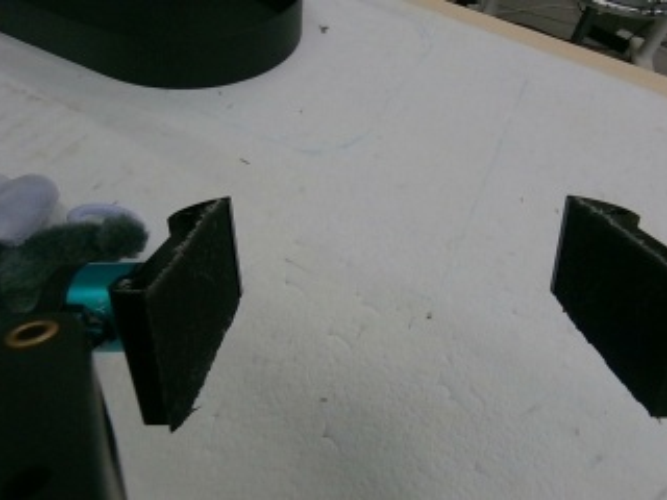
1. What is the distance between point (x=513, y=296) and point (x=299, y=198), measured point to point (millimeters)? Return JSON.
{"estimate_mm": 110}
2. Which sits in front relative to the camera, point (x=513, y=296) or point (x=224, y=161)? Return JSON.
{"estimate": "point (x=513, y=296)"}
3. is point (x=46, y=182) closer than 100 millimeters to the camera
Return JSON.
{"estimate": false}
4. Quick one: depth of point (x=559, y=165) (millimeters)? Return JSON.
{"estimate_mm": 255}
